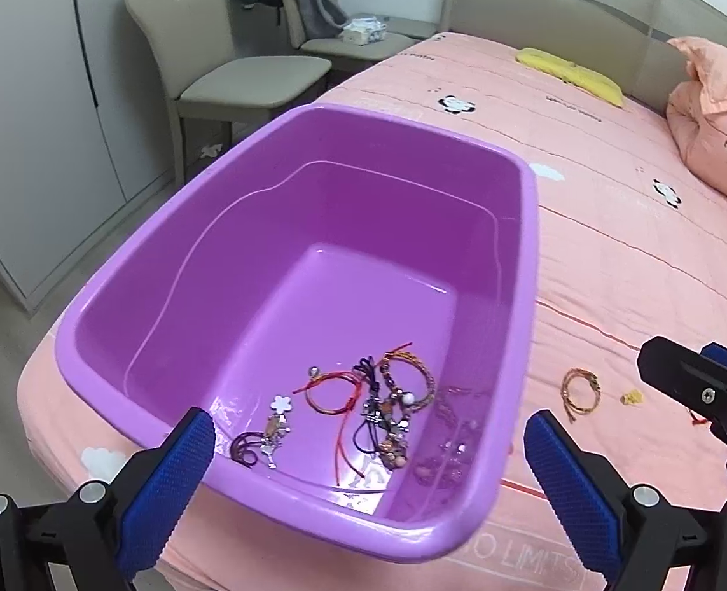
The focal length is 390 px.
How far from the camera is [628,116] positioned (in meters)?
1.11

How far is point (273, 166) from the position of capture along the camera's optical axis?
35.5cm

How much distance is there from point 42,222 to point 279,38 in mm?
1296

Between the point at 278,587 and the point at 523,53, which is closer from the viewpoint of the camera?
the point at 278,587

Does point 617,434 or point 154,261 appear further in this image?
point 617,434

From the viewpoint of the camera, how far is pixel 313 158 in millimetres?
408

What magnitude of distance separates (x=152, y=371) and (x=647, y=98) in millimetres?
1973

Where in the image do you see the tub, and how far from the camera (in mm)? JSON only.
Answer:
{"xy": [526, 272], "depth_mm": 235}

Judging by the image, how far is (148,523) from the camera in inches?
2.57

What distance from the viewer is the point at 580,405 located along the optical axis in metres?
0.37

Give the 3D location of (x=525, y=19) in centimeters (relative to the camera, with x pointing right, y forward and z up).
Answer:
(69.5, 127.2, 120.4)

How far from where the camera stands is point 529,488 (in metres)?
0.31

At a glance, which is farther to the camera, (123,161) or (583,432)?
(123,161)

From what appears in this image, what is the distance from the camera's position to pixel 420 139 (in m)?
0.37

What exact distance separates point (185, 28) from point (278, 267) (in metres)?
1.01

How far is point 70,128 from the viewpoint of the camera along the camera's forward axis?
2.790 feet

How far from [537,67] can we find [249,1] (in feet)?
3.76

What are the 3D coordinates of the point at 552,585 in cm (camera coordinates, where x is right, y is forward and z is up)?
(16.7, 24.5, -25.8)
